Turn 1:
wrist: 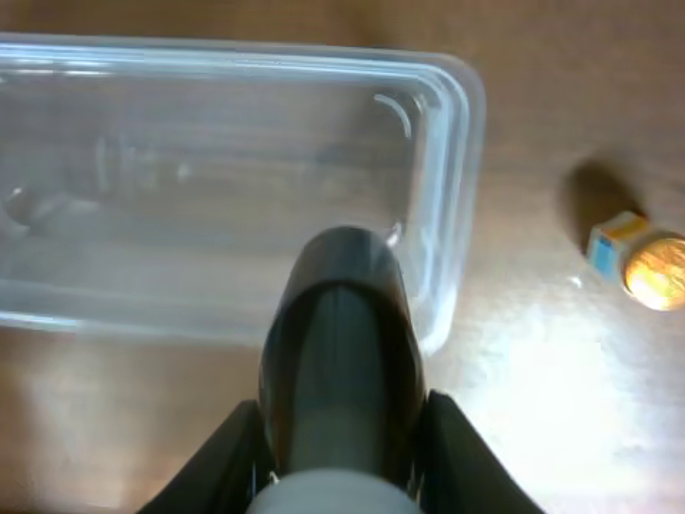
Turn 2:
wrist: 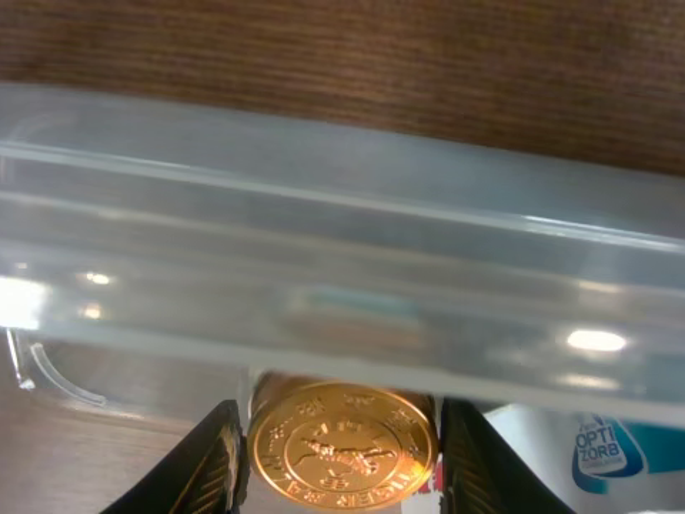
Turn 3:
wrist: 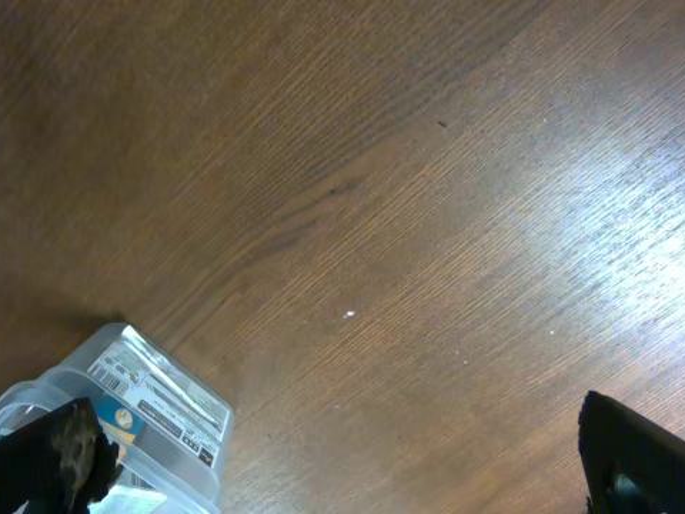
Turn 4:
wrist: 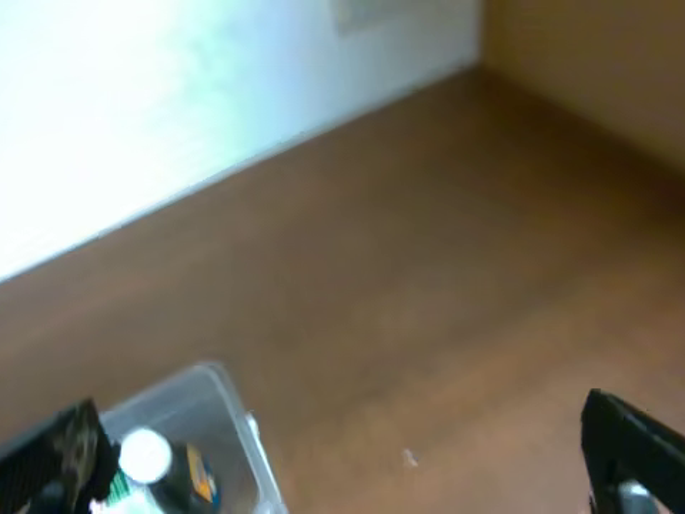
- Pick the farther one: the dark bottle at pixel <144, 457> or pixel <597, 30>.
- pixel <597, 30>
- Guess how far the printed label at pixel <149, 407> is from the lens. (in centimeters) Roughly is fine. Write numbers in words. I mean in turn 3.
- twenty-six centimetres
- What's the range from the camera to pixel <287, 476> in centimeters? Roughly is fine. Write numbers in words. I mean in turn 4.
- thirty-nine centimetres
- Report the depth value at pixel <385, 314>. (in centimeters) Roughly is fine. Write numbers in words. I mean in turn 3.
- thirty-one centimetres
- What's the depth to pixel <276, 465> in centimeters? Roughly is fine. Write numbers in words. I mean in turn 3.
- thirty-five centimetres
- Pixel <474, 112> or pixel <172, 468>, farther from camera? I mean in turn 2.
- pixel <474, 112>
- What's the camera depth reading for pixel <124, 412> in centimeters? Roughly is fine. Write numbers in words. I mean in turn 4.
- thirty-five centimetres
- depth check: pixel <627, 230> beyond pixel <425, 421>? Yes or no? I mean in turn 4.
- yes
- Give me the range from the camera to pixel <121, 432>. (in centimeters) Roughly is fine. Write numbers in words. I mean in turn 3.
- twenty-three centimetres
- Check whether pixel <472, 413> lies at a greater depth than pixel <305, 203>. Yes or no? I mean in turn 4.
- no
